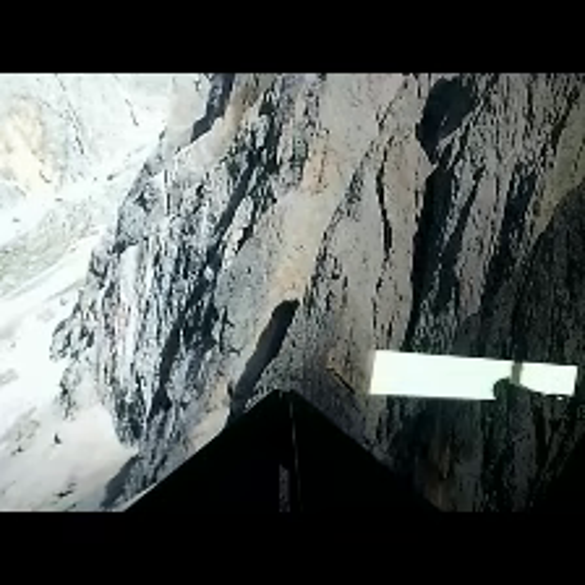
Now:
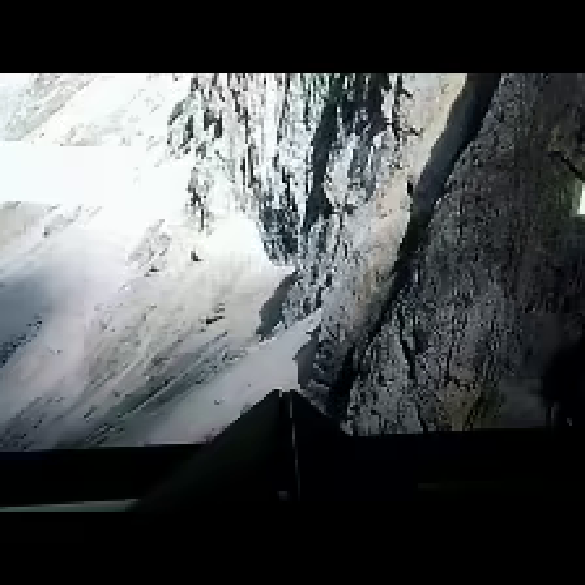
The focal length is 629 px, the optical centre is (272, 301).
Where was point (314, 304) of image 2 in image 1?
[150, 480]
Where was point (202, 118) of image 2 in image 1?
[79, 332]
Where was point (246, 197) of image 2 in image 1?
[106, 392]
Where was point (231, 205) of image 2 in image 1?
[93, 398]
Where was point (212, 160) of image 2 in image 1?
[82, 363]
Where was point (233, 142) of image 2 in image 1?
[100, 350]
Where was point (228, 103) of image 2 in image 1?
[100, 322]
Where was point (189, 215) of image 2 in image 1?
[57, 405]
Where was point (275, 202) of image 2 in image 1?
[128, 397]
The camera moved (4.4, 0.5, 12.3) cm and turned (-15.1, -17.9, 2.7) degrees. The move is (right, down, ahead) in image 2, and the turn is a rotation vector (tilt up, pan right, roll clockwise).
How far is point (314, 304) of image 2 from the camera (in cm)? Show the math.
In image 1: (150, 480)
Lens distortion: small
Without the rotation = (150, 480) rotated by (15.1, 17.9, -2.7) degrees = (355, 308)
Disparity in x = 355 - 314 = 41 px
Pixels from centre = 355 - 272 = 83 px
Depth = (focal length * move right - pixels from centre * move ahead) / disparity = (629 * 4.4 - 83 * 12.3) / 41 = (2767.6 - 1020.9) / 41 = 1746.7 / 41 = 42.6 cm
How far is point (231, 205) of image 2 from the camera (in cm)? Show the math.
In image 1: (93, 398)
Lens distortion: small
Without the rotation = (93, 398) rotated by (15.1, 17.9, -2.7) degrees = (296, 233)
Disparity in x = 296 - 231 = 65 px
Pixels from centre = 296 - 272 = 24 px
Depth = (focal length * move right - pixels from centre * move ahead) / disparity = (629 * 4.4 - 24 * 12.3) / 65 = (2767.6 - 295.2) / 65 = 2472.4 / 65 = 38.0 cm
